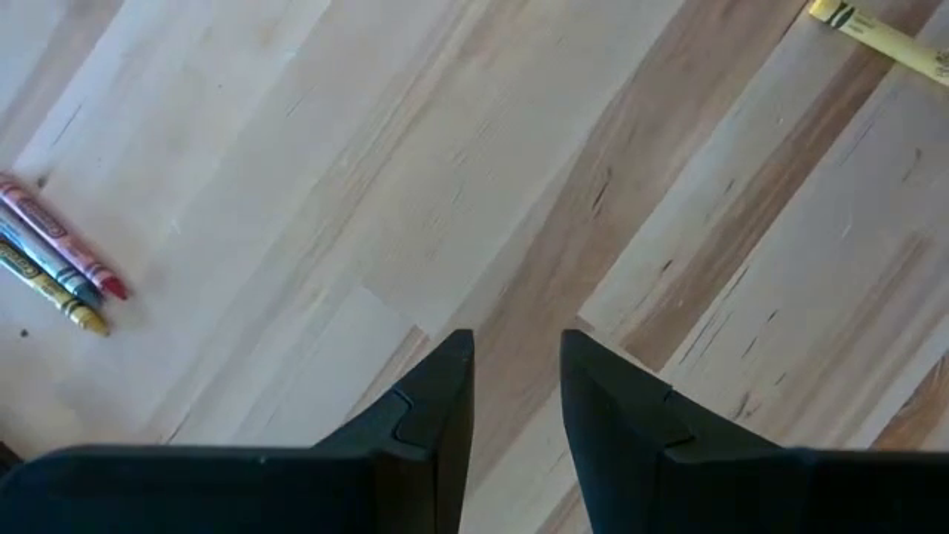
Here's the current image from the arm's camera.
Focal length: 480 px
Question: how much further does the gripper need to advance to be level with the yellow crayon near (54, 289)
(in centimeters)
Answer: 12 cm

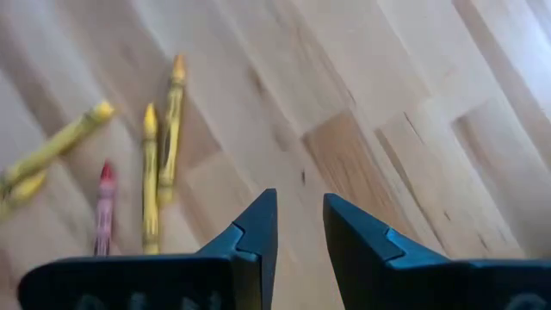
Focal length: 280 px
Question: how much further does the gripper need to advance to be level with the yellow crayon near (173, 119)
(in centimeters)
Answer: 7 cm

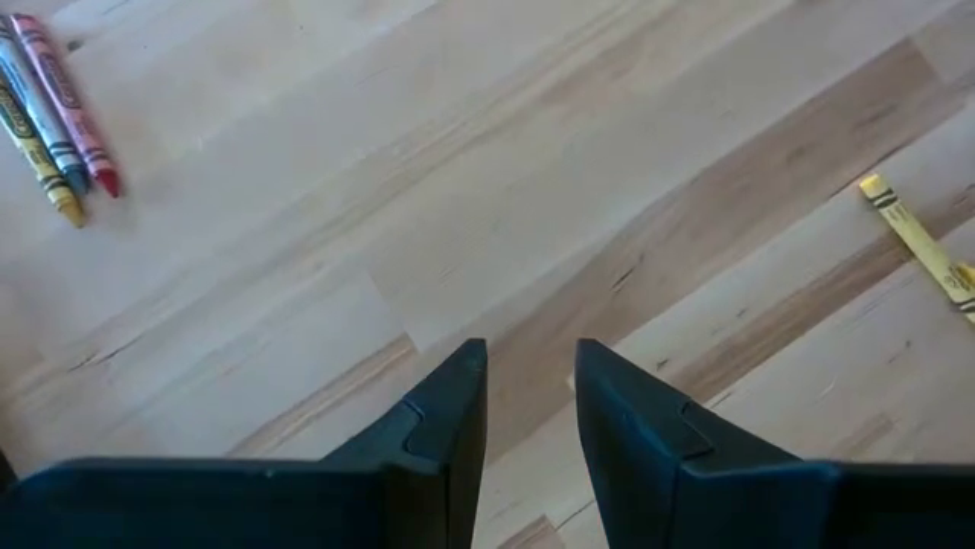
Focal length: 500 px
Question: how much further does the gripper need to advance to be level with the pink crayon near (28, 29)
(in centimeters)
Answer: 15 cm

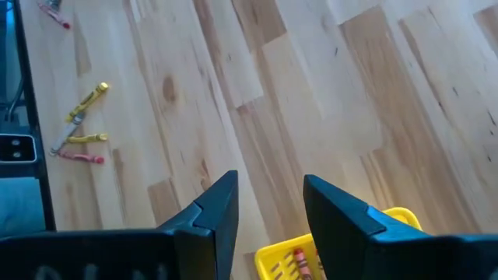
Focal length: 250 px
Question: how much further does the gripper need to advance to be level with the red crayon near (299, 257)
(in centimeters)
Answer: 8 cm

